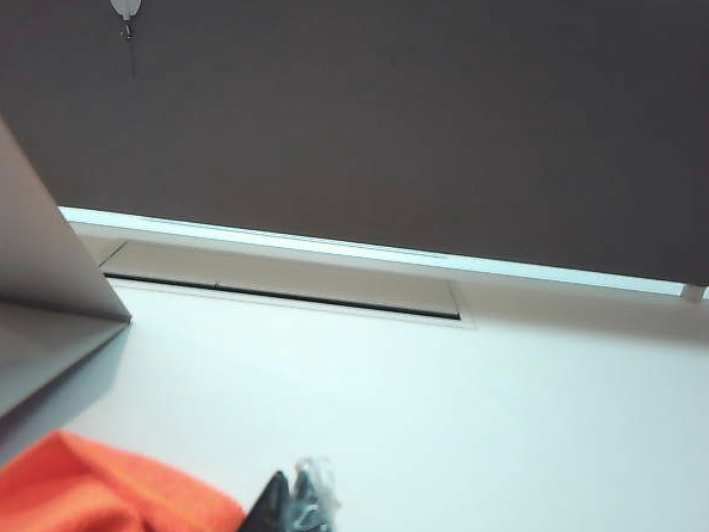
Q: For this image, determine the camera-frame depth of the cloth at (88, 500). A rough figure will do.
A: 23 cm.
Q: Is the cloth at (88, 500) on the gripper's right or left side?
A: Left.
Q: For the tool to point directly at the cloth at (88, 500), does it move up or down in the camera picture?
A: Down.
